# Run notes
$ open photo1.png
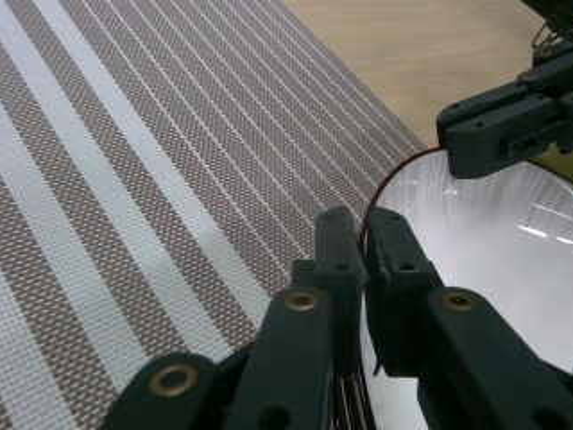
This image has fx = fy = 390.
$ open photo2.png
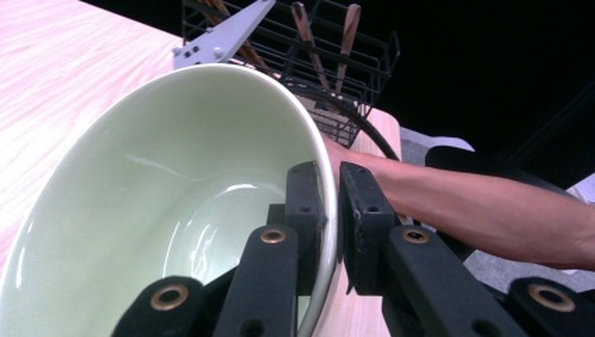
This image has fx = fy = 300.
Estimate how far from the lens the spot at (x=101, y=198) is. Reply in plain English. 146 mm or so.
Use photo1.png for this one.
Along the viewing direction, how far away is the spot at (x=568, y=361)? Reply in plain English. It's 162 mm away.
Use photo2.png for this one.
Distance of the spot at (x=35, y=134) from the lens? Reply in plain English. Around 280 mm.
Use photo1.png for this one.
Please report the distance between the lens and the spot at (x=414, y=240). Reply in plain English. Maybe 86 mm.
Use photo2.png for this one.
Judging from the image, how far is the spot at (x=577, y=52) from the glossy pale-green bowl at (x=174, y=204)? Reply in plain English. 1003 mm
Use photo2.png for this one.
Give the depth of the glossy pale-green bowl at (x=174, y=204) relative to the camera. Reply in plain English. It's about 176 mm away.
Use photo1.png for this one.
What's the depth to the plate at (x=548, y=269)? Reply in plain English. Depth: 179 mm.
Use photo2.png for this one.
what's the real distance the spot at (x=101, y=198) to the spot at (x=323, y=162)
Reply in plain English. Around 117 mm.
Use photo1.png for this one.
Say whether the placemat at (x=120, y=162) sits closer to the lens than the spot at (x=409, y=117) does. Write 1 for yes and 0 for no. 1
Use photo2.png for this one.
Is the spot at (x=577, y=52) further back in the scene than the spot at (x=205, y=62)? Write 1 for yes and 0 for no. 1
